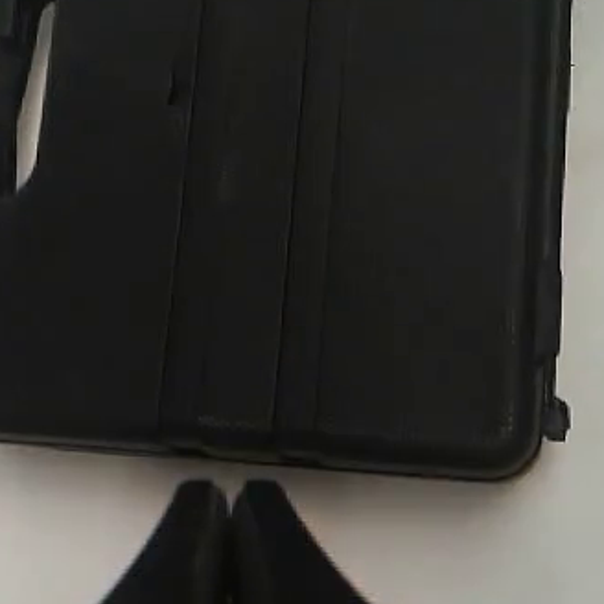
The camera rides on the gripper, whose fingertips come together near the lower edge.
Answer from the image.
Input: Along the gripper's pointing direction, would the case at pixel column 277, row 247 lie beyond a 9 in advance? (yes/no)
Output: No
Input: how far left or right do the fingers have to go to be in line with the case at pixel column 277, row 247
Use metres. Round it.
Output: 0.02 m to the right
